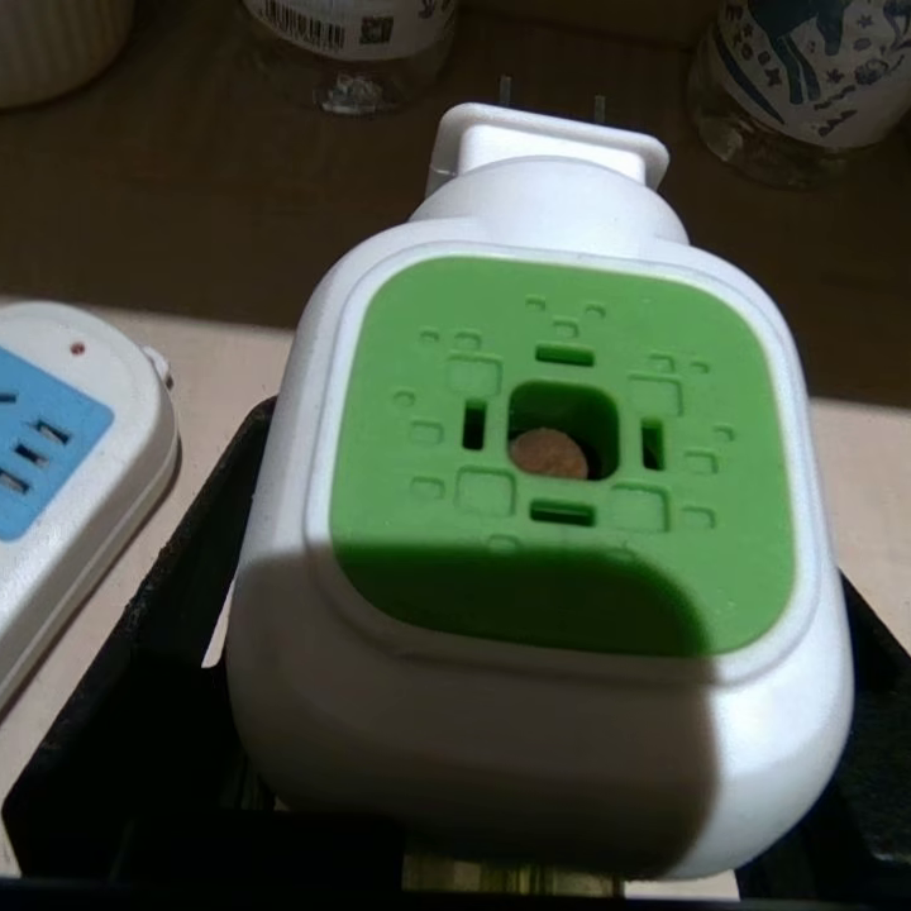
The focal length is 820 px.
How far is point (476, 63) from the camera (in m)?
0.277
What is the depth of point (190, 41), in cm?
26.0
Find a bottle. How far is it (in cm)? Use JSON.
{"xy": [348, 52], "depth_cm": 23.4}
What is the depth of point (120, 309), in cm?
21.4
